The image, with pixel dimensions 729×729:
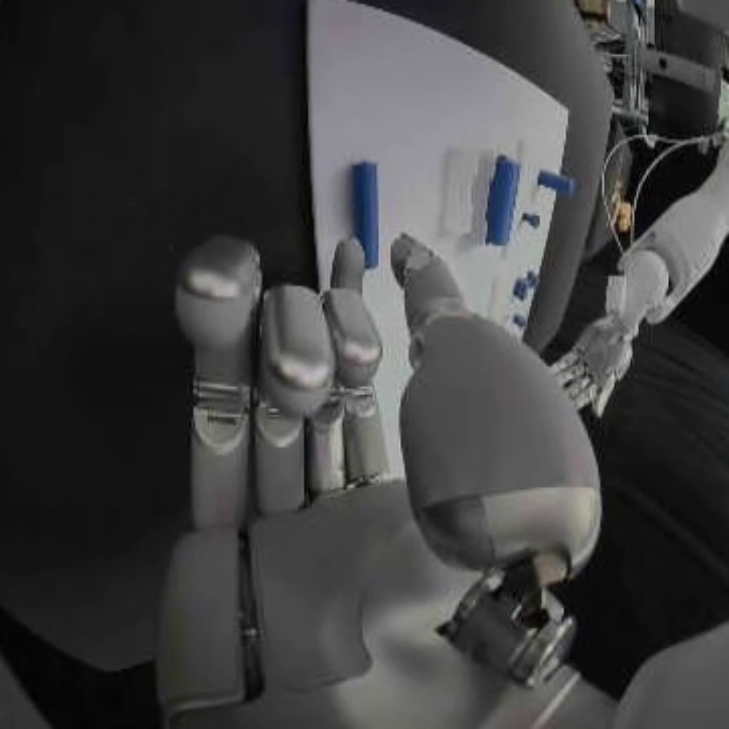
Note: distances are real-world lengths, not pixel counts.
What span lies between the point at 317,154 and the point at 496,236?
162 millimetres

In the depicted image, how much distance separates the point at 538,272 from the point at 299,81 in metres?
0.432

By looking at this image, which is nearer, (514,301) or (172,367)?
(172,367)

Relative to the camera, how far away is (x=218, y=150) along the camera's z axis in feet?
0.319

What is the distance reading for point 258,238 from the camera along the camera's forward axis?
0.128 meters

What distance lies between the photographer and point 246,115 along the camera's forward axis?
0.316 ft

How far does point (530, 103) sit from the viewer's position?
193 millimetres

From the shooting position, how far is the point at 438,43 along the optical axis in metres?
0.123

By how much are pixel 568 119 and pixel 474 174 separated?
267 mm

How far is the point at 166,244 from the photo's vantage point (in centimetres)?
10.3

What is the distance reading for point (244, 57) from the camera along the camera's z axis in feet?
0.268

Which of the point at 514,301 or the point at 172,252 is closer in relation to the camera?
the point at 172,252

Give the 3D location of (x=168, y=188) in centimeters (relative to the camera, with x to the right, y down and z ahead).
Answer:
(-8.9, -5.9, 9.2)

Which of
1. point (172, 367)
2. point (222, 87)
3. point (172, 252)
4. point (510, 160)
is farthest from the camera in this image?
point (510, 160)

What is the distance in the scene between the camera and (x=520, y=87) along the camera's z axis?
6.96 inches

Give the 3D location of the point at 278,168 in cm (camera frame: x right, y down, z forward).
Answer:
(-4.4, -7.7, 11.7)

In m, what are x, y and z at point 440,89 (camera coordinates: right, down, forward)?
(0.049, -0.149, 0.140)

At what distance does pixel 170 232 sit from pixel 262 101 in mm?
65

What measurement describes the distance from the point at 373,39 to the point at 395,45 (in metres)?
0.016

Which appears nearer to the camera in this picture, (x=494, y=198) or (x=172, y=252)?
(x=172, y=252)

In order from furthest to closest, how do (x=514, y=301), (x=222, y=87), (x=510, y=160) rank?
1. (x=514, y=301)
2. (x=510, y=160)
3. (x=222, y=87)

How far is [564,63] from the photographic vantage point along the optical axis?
0.653ft

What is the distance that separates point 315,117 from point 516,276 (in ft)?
1.019
